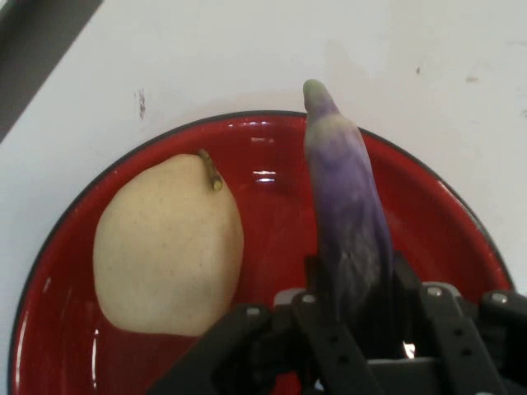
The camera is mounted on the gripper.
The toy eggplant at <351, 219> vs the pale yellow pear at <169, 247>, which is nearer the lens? toy eggplant
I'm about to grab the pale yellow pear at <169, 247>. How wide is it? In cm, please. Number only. 6.8
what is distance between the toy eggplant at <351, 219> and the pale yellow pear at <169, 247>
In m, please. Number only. 0.091
